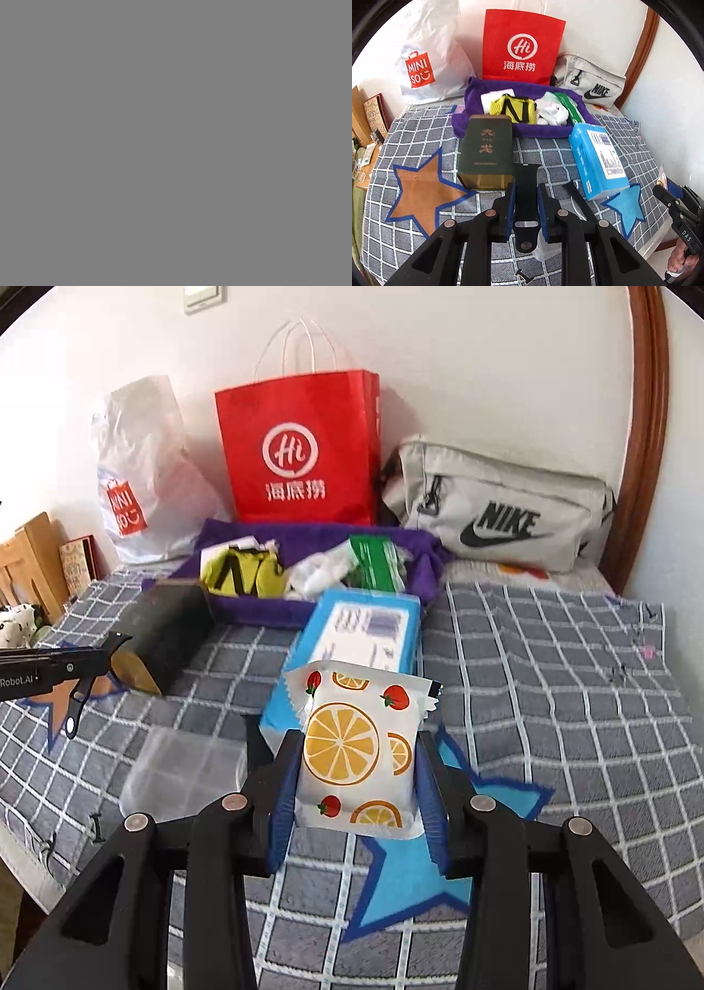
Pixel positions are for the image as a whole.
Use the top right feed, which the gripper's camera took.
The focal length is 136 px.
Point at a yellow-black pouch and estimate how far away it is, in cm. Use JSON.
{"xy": [514, 108], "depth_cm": 29.7}
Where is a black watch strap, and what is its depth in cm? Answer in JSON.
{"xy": [526, 187], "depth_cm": 12.2}
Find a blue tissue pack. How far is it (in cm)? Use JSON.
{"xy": [596, 158], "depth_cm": 22.2}
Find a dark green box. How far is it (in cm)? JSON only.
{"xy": [486, 149], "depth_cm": 18.6}
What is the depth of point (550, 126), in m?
0.283
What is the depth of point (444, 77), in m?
0.257
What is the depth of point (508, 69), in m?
0.352
